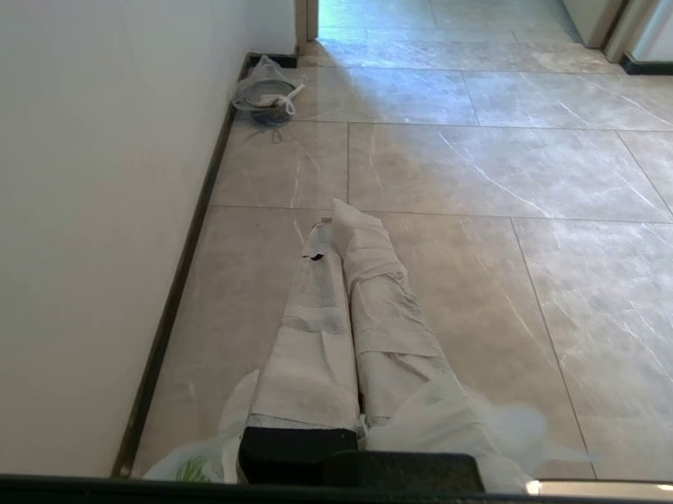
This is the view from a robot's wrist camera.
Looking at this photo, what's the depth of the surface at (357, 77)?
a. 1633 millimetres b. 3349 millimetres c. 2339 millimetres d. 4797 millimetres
a. 1633 millimetres
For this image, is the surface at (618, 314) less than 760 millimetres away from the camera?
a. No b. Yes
a. No
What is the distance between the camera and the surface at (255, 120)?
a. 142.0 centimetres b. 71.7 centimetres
a. 142.0 centimetres
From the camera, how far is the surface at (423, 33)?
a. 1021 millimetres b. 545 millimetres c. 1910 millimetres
c. 1910 millimetres
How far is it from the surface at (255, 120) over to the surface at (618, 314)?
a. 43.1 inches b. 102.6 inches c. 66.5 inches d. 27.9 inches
a. 43.1 inches
